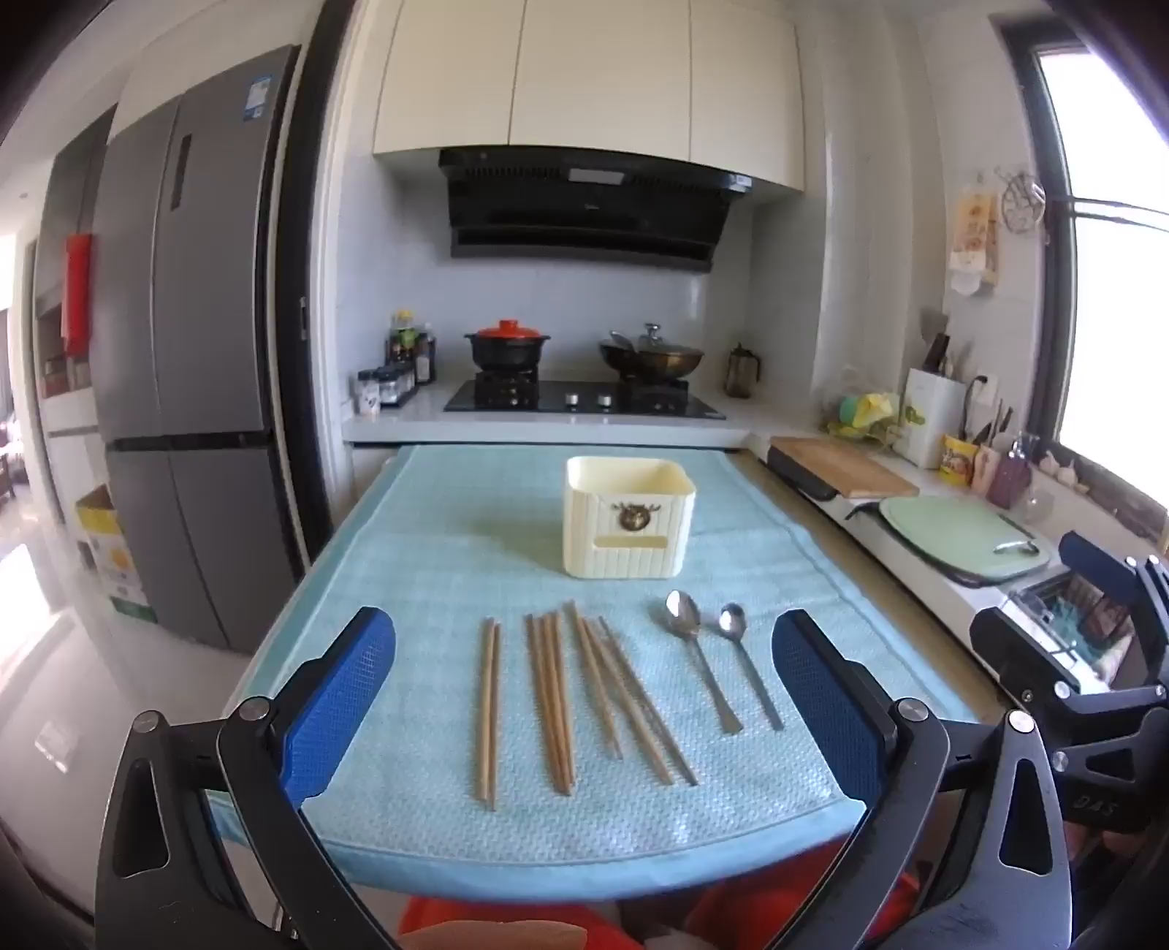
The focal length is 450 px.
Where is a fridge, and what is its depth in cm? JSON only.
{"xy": [204, 506], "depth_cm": 95.9}
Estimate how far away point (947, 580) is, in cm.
46.1
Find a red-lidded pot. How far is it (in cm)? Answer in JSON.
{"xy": [509, 348], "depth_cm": 119.6}
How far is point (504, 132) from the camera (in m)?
0.918
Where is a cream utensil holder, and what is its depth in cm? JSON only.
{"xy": [627, 509], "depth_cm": 54.4}
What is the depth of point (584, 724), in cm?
36.6
